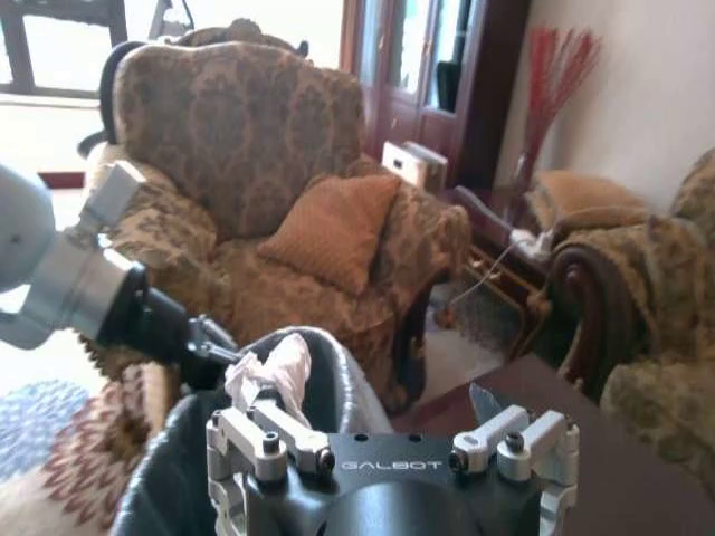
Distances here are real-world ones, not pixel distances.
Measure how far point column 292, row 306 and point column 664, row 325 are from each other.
1.24 m.

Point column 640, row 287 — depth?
1.24 m.

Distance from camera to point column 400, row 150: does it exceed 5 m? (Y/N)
N.

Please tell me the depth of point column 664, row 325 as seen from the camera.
1.21 m.

